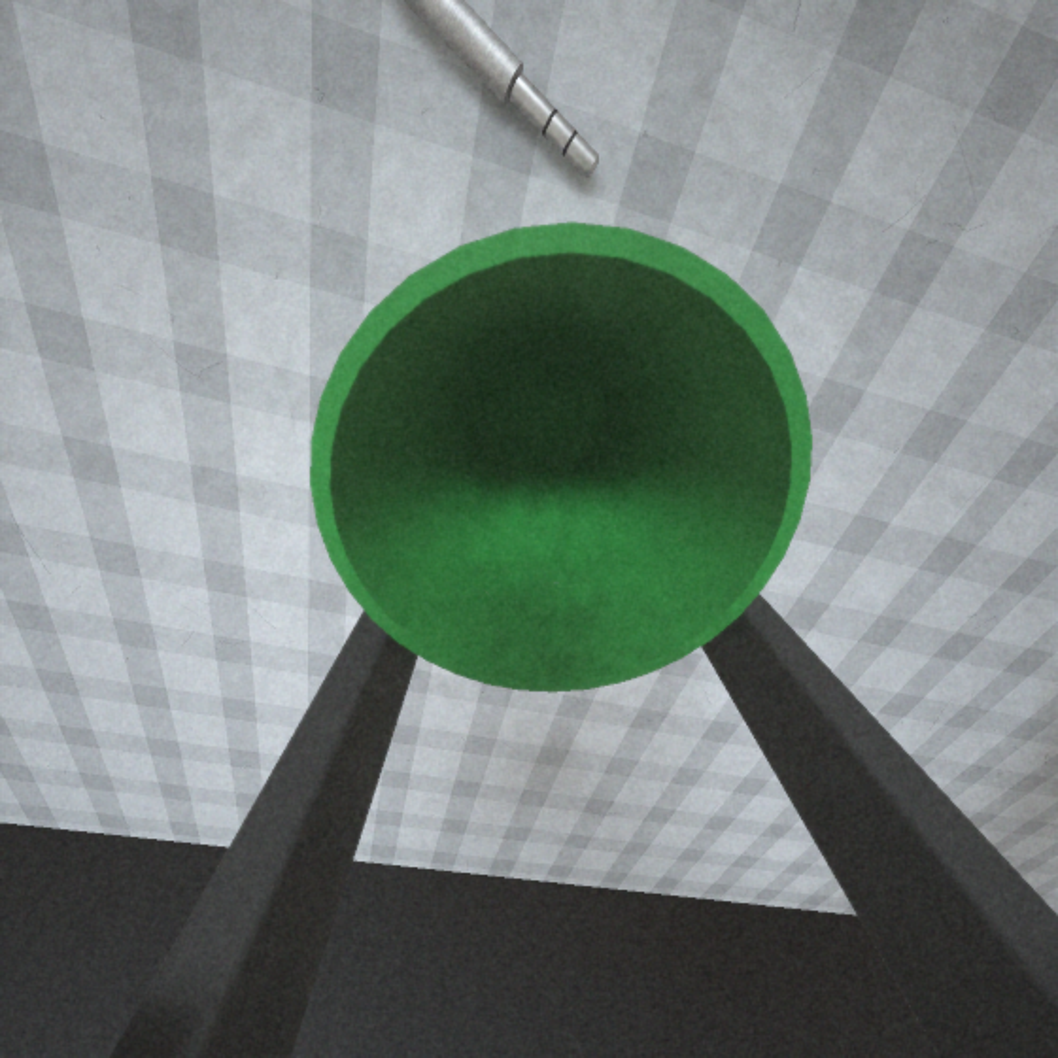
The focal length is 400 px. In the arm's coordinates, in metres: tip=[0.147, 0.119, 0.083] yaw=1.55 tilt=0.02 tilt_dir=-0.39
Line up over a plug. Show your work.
Plug: pixel (503, 74)
Going straight down, the gripper lands at: (556, 574)
Error right in the image ≈ -0.015 m
Error up in the image ≈ 0.125 m
Image right, in the arm's axes = (cos(yaw), sin(yaw)) = (cos(1.55), sin(1.55)) = (0.021, 1.000)
Image up, in the arm's axes = (-sin(yaw), cos(yaw)) = (-1.000, 0.021)
Move = error right × image right + error up × image up = -0.015 × (0.021, 1.000) + 0.125 × (-1.000, 0.021) = (-0.125, -0.012) m
Goal = tip + move = (0.147, 0.119) + (-0.125, -0.012) = (0.022, 0.107) m
Distance to move = √((-0.125)² + (-0.012)²) = 0.126 m
Lined up before moving (within 0.02 m)? 0.126 ≥ 0.02, so no
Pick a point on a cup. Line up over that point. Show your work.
Cup: pixel (560, 458)
Going straight down, the gripper lands at: (556, 574)
Error right in the image ≈ 0.006 m
Error up in the image ≈ 0.017 m
Image right, in the arm's axes = (cos(yaw), sin(yaw)) = (cos(1.55), sin(1.55)) = (0.021, 1.000)
Image up, in the arm's axes = (-sin(yaw), cos(yaw)) = (-1.000, 0.021)
Move = error right × image right + error up × image up = 0.006 × (0.021, 1.000) + 0.017 × (-1.000, 0.021) = (-0.017, 0.006) m
Goal = tip + move = (0.147, 0.119) + (-0.017, 0.006) = (0.130, 0.125) m
Distance to move = √((-0.017)² + 0.006²) = 0.018 m
Lined up before moving (within 0.02 m)? 0.018 < 0.02, so yes
